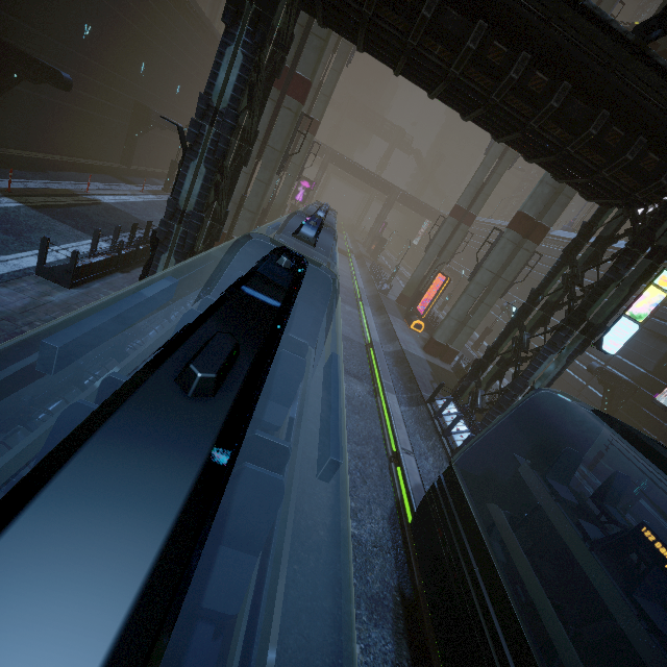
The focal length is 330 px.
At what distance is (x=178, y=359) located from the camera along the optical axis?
1.62 meters

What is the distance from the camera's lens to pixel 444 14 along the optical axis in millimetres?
8125

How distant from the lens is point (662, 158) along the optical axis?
31.4 feet

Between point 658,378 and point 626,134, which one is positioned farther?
point 658,378

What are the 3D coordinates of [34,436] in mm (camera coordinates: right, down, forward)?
(-2329, 801, 2602)

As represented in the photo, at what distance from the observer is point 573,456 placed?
6.11 m

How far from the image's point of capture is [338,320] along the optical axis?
23422 mm

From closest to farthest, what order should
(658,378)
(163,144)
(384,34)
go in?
(384,34) → (658,378) → (163,144)

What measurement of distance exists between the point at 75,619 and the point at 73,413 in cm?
190

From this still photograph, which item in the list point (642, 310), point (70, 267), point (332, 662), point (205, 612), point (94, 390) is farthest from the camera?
point (642, 310)

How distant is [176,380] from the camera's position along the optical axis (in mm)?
1476

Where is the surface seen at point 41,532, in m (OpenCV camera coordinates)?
(-0.74, 0.50, 0.84)

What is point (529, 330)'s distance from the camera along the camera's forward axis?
1452cm

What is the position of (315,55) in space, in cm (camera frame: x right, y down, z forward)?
(-91, -1381, 1658)

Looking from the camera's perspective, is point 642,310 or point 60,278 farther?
point 642,310

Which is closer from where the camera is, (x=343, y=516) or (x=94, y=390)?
(x=94, y=390)

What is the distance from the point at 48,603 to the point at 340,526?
9392 millimetres

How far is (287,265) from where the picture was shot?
13.2 feet

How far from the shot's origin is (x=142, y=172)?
28.4m

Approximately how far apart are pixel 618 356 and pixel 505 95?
2269 centimetres

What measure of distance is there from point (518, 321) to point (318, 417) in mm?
9489

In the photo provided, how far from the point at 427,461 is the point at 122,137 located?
31756 mm

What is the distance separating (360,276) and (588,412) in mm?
31865
